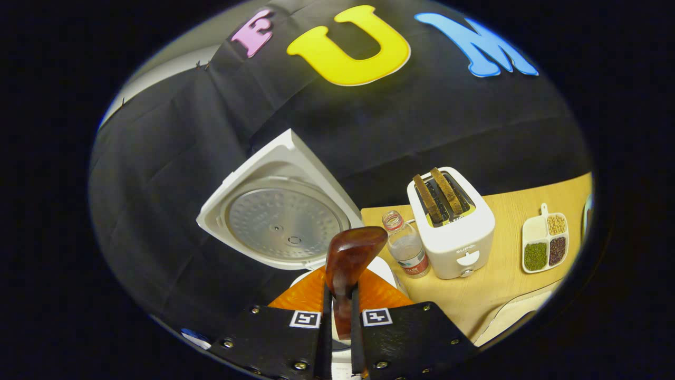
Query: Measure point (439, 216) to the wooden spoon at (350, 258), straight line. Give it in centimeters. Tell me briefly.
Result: About 23.0 cm apart.
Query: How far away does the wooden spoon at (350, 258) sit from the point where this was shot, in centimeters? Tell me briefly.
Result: About 8.1 cm from the camera.
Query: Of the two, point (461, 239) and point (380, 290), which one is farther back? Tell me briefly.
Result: Point (461, 239), by depth.
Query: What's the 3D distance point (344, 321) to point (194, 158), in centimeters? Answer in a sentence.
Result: That's roughly 73.0 cm.
